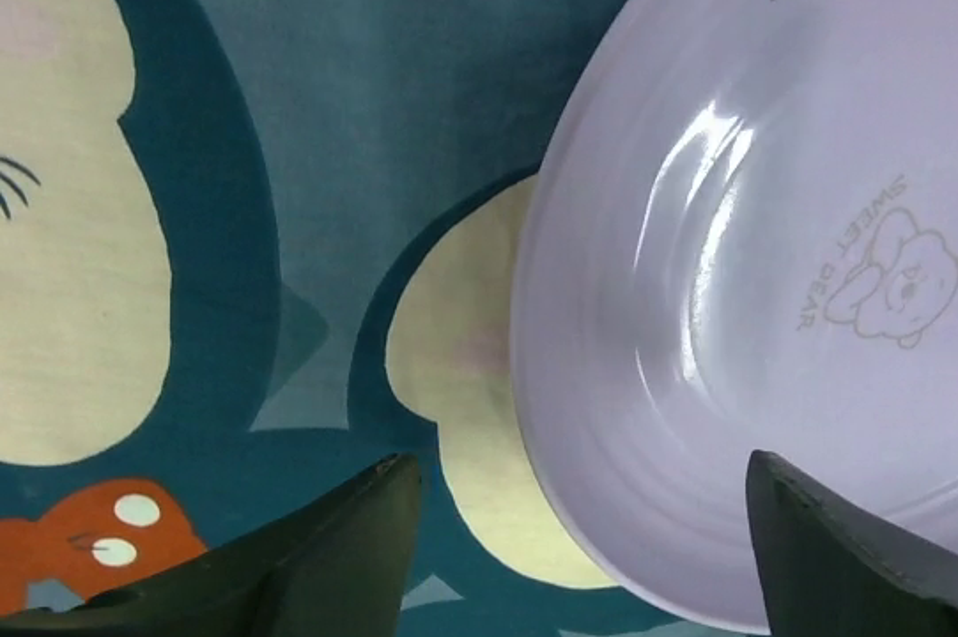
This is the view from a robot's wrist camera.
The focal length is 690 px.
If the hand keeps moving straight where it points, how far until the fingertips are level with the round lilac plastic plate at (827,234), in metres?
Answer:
0.047 m.
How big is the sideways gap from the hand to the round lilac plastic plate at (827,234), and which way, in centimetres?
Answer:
It comes to 5.6 cm right.
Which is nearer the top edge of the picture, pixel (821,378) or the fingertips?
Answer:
Pixel (821,378) is closer to the top edge than the fingertips.
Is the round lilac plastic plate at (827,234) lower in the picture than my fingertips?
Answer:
No.
